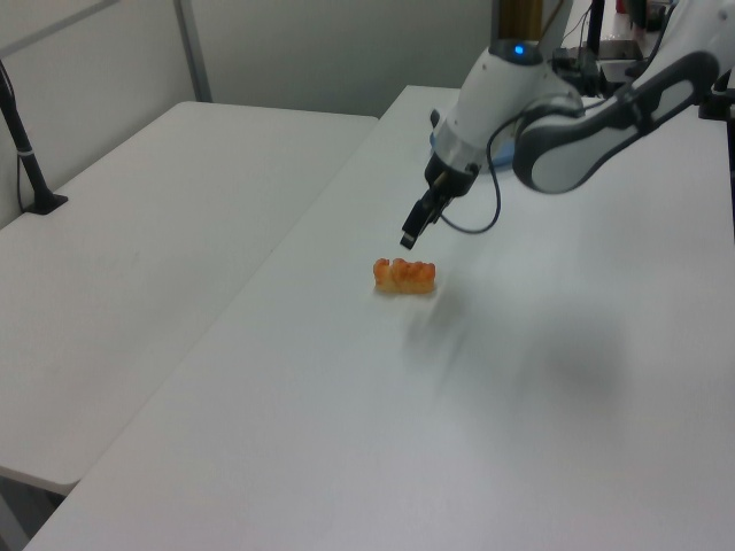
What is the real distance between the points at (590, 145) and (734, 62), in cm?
18.6
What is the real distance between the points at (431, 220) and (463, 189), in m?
0.071
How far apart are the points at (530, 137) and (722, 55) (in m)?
0.233
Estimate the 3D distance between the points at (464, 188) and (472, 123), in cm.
11.7
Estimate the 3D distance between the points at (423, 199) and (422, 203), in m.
0.043
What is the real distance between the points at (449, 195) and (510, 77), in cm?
20.9
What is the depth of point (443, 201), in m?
1.067
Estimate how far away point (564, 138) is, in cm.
86.0
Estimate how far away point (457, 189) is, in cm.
103.0
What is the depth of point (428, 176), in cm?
103.9
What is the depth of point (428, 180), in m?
1.040
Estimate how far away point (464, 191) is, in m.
1.040
